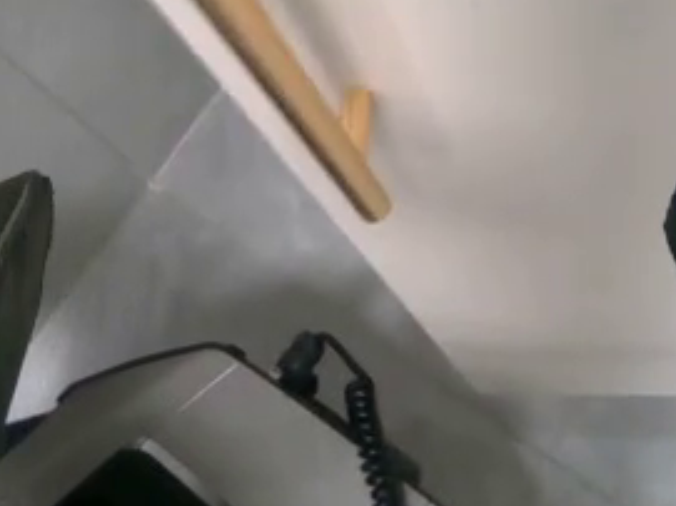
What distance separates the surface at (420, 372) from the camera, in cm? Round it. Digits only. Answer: 83
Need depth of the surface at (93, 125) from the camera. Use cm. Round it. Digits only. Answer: 89
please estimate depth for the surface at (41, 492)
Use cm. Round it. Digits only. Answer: 74
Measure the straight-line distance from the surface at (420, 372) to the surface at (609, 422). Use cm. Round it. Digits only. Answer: 18
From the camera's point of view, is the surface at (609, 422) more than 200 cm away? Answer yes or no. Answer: No
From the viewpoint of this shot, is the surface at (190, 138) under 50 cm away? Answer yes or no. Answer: No
